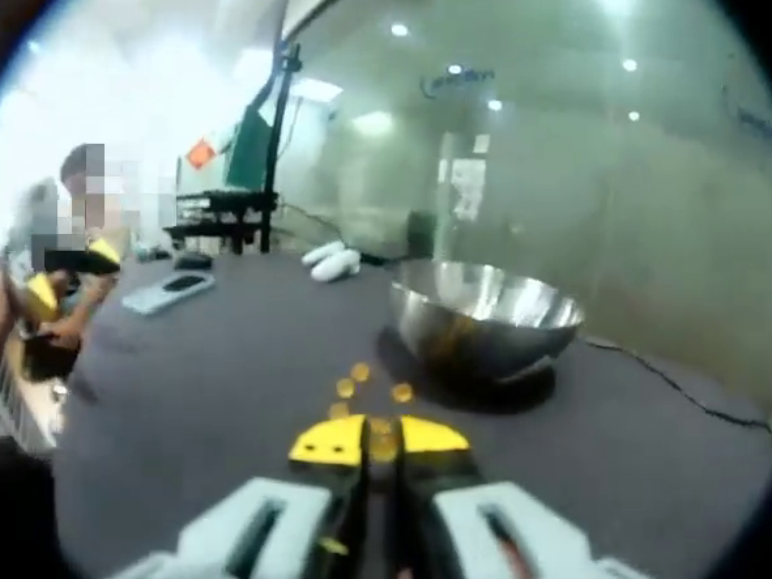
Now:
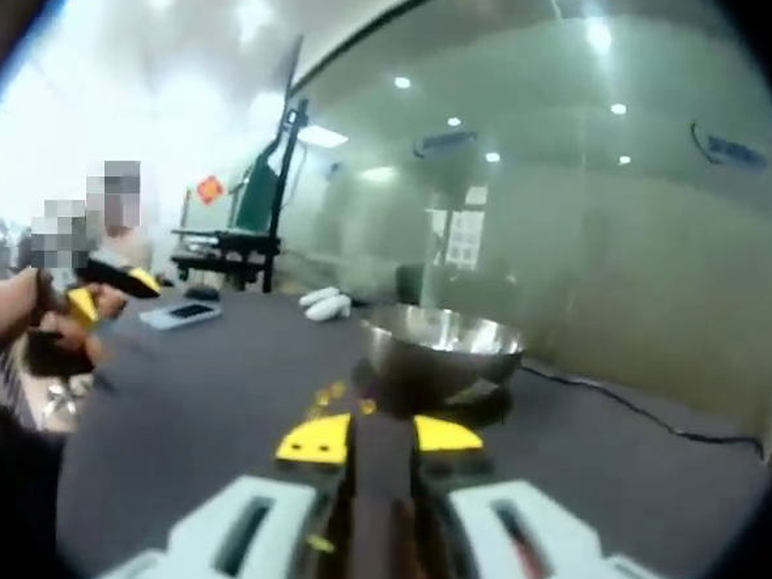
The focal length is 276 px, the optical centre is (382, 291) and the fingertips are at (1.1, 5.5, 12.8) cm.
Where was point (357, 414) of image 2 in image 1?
[379, 410]
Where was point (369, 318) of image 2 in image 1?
[398, 279]
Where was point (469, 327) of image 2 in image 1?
[510, 285]
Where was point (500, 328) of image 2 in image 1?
[548, 290]
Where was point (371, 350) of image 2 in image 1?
[402, 319]
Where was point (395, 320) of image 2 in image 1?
[426, 280]
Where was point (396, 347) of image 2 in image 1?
[436, 314]
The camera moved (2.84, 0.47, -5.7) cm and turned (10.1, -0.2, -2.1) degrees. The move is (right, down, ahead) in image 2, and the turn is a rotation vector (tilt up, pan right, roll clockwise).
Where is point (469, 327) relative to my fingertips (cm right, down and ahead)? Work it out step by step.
In image 1: (510, 285)
Lens distortion: too large to triangulate
Estimated depth ≈ 37.2 cm
Right of the camera ≈ 12.3 cm
Down from the camera ≈ 5.0 cm
Offset = (right, down, depth) - fingertips = (12.3, 5.0, 37.2) - (1.1, 5.5, 12.8) = (11.2, -0.5, 24.4) cm
Is that point where the fingertips would close? no
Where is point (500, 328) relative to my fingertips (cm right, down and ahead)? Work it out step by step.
In image 1: (548, 290)
Lens distortion: too large to triangulate
Estimated depth ≈ 34.4 cm
Right of the camera ≈ 15.9 cm
Down from the camera ≈ 4.9 cm
Offset = (right, down, depth) - fingertips = (15.9, 4.9, 34.4) - (1.1, 5.5, 12.8) = (14.8, -0.6, 21.6) cm
Is that point where the fingertips would close? no
